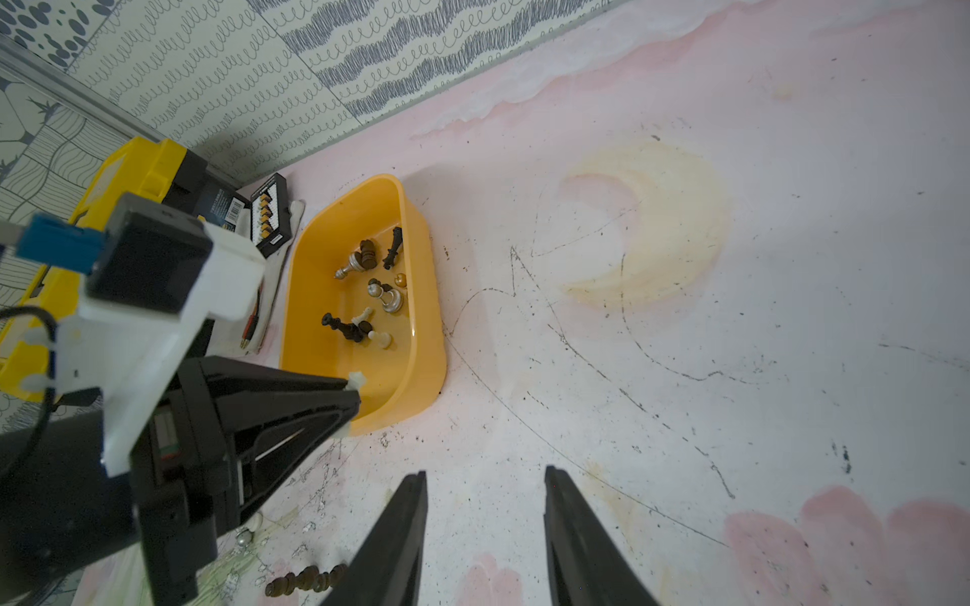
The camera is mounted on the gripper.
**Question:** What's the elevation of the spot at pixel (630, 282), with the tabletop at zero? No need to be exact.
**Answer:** Its height is 0 millimetres.

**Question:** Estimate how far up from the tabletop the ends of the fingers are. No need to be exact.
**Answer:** The tips are 170 millimetres up.

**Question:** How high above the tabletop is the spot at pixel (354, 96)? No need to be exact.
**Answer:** It's 29 millimetres up.

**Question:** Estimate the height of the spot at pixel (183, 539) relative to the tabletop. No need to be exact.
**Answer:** Its height is 181 millimetres.

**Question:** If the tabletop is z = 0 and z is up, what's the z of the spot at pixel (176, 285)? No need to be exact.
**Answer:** Its height is 219 millimetres.

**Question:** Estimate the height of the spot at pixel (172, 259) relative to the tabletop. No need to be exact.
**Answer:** Its height is 224 millimetres.

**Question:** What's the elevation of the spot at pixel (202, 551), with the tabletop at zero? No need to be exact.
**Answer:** It's 170 millimetres up.

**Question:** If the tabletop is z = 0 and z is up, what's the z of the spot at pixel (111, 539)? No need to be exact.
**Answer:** It's 192 millimetres up.

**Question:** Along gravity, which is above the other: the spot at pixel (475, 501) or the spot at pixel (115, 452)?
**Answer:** The spot at pixel (115, 452) is higher.

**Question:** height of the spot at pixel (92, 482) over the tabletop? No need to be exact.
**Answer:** Its height is 206 millimetres.

